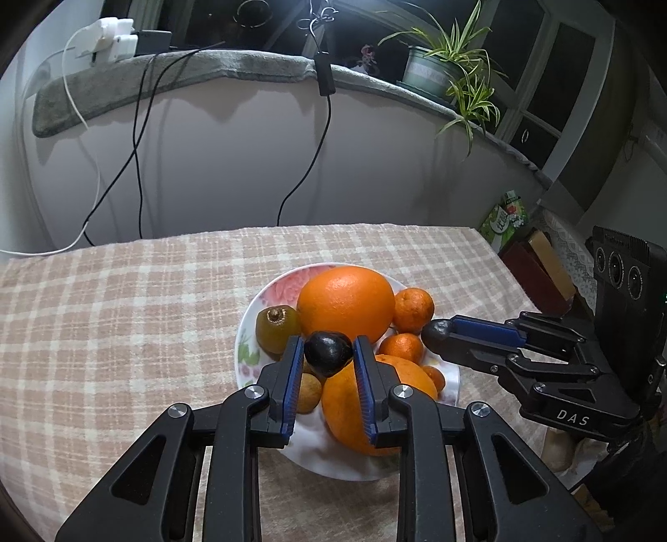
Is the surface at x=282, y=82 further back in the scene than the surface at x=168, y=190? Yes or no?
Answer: No
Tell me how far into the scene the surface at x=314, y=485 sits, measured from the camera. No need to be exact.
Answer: Approximately 13 cm
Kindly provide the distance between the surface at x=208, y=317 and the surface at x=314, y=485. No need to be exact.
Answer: Approximately 16 cm
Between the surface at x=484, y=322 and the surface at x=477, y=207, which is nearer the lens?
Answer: The surface at x=484, y=322
